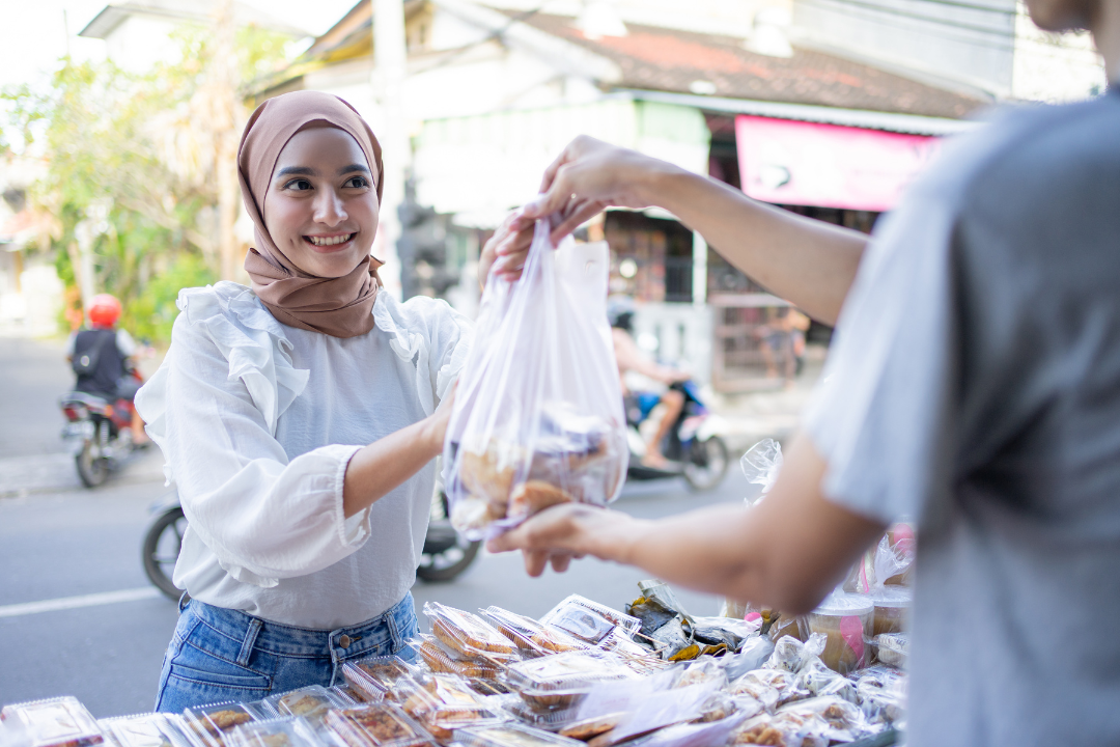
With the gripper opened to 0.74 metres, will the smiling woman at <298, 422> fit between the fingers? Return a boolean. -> True
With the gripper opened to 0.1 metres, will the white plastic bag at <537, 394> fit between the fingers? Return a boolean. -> False
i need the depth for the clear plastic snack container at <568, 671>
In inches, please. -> Approximately 50.6 inches.
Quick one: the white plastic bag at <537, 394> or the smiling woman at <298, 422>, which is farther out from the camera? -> The smiling woman is more distant.
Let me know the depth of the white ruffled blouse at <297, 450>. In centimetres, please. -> It's about 134.1 centimetres away.
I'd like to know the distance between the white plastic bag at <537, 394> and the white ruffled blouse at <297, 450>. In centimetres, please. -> Approximately 39.7 centimetres.
